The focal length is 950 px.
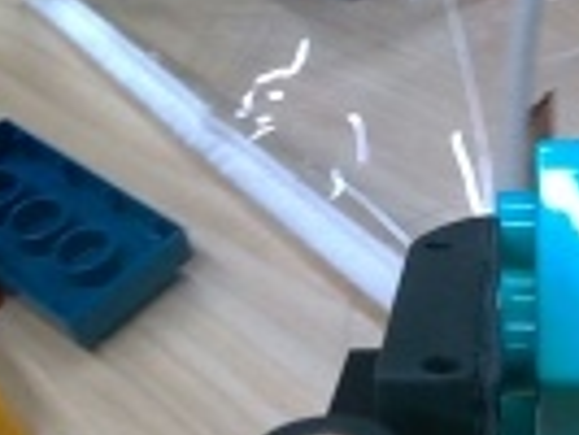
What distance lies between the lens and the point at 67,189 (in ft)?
0.789

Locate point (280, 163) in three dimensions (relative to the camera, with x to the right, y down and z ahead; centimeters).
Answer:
(-0.1, -1.3, 23.8)

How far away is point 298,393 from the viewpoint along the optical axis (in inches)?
7.85

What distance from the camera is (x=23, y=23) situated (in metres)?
0.304

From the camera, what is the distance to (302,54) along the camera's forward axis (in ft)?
0.899

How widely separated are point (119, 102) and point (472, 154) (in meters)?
0.097

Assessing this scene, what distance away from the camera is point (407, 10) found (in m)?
0.281

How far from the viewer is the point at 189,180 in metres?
0.247

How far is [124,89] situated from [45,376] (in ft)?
0.300

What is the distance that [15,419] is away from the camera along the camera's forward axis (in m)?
0.198

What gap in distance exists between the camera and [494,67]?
0.257 meters

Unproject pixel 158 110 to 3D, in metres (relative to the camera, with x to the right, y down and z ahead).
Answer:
(-0.031, -0.027, 0.260)

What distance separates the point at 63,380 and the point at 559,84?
0.141 meters

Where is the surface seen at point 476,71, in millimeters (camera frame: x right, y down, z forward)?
(51, -40, 257)

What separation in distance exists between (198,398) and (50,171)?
7.3 centimetres

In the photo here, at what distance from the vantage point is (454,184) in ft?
0.755
